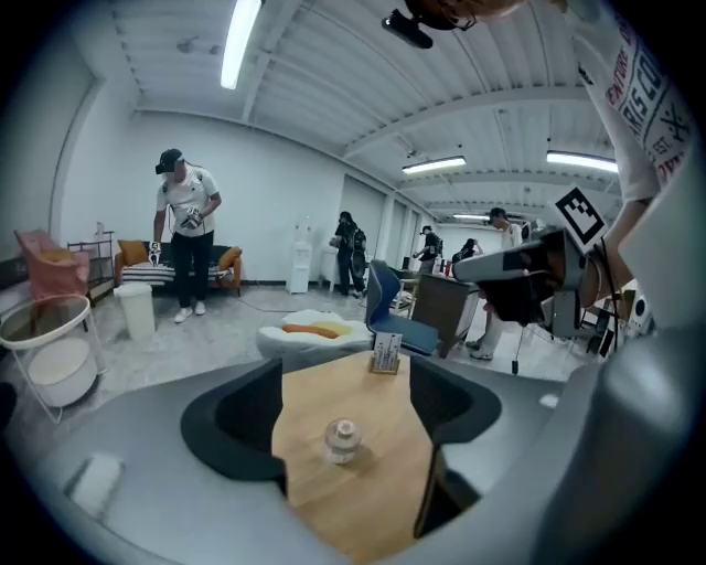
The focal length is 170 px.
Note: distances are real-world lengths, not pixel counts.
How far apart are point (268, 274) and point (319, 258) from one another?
1093 millimetres

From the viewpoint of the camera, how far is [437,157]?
2620mm

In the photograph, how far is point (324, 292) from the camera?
10.361 feet

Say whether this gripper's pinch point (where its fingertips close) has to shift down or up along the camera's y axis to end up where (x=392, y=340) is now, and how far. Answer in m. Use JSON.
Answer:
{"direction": "down", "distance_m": 0.163}

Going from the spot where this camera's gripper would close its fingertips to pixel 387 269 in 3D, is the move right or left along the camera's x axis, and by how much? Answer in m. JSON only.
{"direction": "right", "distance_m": 0.261}

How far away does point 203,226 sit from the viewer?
1.239 meters

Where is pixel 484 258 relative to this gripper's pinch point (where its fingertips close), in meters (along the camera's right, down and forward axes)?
(0.146, -0.078, 0.050)

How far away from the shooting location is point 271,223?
106.92 inches

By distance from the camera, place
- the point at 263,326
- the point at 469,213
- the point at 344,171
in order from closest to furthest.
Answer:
1. the point at 263,326
2. the point at 344,171
3. the point at 469,213

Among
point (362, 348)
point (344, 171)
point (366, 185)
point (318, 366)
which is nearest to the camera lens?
point (318, 366)

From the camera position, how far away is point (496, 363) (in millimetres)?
1384

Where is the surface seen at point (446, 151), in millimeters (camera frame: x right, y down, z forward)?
(1756, -2374, 2365)

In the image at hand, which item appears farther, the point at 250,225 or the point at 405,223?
the point at 405,223

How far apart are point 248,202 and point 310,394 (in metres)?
3.001

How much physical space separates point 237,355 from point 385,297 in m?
1.184

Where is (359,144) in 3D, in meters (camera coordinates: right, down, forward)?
(0.148, -2.519, 2.564)

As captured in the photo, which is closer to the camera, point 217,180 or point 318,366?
point 318,366

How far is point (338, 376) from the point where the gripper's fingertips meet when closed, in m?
0.483

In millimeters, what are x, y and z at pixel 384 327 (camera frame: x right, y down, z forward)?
(212, 301, 1024)

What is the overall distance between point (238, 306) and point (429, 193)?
211.09 inches

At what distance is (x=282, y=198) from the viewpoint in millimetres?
2716

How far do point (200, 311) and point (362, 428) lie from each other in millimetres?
1946

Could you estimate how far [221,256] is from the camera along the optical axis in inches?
87.45

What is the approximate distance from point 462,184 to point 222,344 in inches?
209.46

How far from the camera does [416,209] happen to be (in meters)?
4.989

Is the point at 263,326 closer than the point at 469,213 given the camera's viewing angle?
Yes

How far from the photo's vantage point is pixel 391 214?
4435 millimetres
